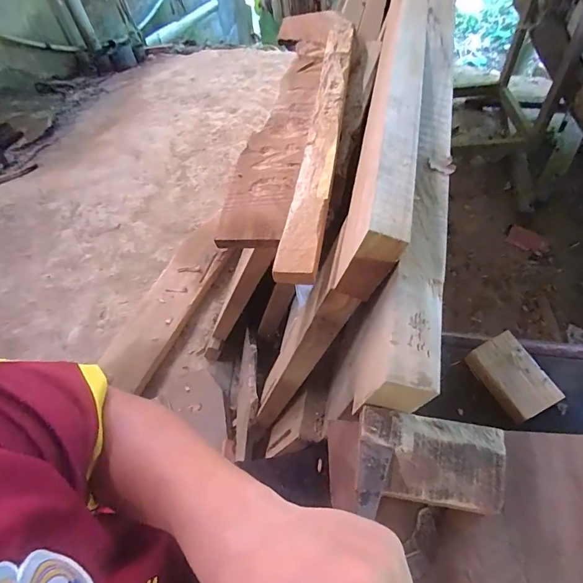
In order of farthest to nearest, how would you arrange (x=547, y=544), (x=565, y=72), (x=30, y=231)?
(x=30, y=231) > (x=565, y=72) > (x=547, y=544)

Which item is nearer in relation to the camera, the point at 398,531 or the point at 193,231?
the point at 398,531

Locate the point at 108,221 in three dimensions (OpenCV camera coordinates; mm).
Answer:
(-687, -263, 1486)

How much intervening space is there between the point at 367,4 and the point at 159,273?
96.4cm

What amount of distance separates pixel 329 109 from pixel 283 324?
417 mm

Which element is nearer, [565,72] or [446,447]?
[446,447]

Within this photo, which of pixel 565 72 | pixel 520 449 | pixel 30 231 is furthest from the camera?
pixel 30 231

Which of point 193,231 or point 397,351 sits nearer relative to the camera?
point 397,351

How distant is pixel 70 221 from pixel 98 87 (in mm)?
1415

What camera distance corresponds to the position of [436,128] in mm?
399

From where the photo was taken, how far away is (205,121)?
181.8 cm

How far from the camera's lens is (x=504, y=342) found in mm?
361

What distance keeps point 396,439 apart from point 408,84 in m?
0.347

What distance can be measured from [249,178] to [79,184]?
55.36 inches

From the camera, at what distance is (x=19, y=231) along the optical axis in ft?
4.896

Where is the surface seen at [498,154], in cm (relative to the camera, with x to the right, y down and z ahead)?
(73.4, -48.5, 140.1)

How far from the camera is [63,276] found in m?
1.381

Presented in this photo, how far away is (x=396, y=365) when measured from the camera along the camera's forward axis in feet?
0.888

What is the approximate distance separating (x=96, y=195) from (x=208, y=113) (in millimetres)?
691

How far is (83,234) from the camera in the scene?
1443 millimetres

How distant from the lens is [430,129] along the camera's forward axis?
0.395 meters

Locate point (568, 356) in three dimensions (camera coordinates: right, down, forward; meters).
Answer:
(0.264, 0.062, 0.376)

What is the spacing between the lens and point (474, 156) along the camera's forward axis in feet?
4.628
